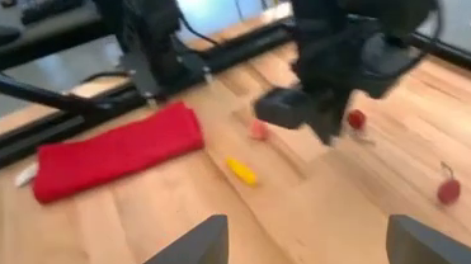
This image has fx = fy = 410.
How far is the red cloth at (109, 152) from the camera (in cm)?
56.5
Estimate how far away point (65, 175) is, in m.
0.568
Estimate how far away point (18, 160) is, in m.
0.648
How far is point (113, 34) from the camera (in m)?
0.974
